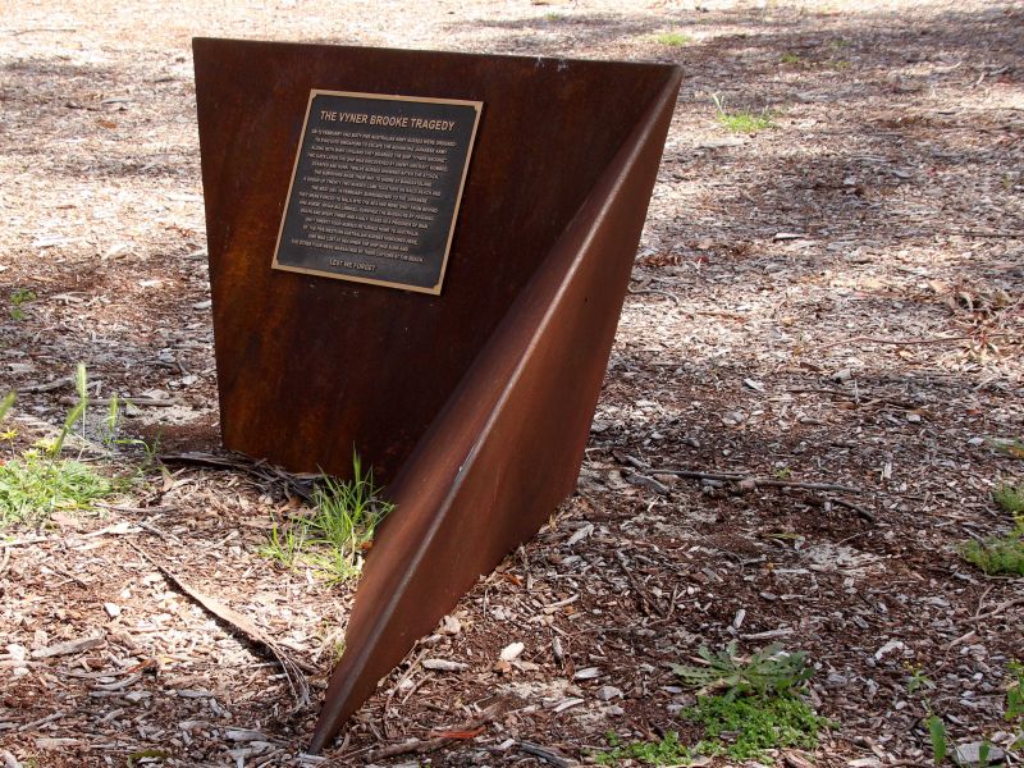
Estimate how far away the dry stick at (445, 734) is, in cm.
232.2
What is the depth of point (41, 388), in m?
3.982
